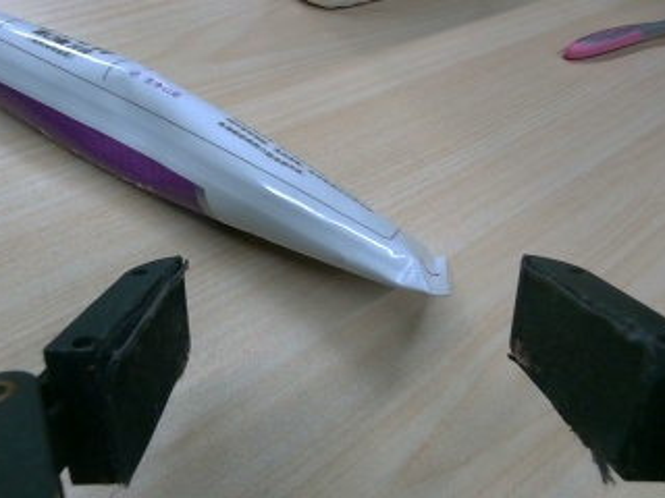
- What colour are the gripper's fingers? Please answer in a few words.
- Black
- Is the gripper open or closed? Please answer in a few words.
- The gripper is open.
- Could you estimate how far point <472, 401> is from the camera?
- 13.1 cm
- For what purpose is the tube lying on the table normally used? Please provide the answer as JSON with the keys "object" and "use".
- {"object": "toothpaste tube", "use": "holding and dispensing toothpaste for cleaning teeth"}
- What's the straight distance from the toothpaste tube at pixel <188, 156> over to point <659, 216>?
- 18.4 cm
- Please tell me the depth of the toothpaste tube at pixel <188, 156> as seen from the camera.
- 13.5 cm
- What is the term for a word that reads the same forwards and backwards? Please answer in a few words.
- A palindrome
